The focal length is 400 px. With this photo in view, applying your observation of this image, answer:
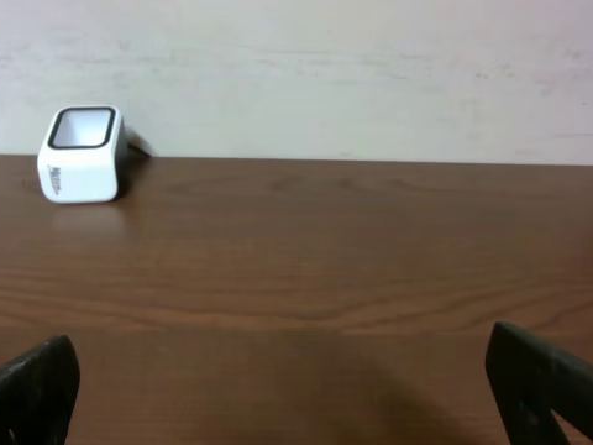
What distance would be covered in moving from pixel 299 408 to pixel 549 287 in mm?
258

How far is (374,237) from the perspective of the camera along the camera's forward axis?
0.428 meters

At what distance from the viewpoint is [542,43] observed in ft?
1.709

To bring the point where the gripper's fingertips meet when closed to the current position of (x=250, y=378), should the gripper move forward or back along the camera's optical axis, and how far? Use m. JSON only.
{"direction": "forward", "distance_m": 0.180}

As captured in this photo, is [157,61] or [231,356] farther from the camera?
[157,61]

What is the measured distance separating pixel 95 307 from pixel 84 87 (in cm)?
35.9

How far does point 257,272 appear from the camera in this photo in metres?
0.372

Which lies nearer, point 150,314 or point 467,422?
point 467,422

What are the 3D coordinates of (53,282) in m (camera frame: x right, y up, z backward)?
(-0.219, -0.054, -0.348)

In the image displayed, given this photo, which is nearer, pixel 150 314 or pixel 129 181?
pixel 150 314

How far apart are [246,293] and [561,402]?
29.0cm

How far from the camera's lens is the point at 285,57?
52.3 centimetres

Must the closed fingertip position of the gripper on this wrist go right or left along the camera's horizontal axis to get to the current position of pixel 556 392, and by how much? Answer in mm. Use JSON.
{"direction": "right", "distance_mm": 53}

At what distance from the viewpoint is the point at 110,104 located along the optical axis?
1.807 ft

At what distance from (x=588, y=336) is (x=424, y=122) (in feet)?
1.120

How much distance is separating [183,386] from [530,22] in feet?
1.858

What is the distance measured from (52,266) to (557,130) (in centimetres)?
65.7

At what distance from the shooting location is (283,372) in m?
0.281

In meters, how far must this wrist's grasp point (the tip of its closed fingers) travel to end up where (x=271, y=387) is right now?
0.191

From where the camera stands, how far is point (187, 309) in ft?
1.076

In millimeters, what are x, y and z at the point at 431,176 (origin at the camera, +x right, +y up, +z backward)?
(185, 64, -561)

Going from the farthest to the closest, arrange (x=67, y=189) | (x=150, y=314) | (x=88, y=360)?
(x=67, y=189) > (x=150, y=314) > (x=88, y=360)

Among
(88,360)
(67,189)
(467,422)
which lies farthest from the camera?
(67,189)

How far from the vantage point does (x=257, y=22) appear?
502mm

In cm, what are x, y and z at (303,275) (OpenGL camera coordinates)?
(0.6, -4.8, -37.1)

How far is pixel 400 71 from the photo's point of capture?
535 mm

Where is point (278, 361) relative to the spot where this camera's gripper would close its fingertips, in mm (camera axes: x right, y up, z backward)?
(-8, -65, -193)
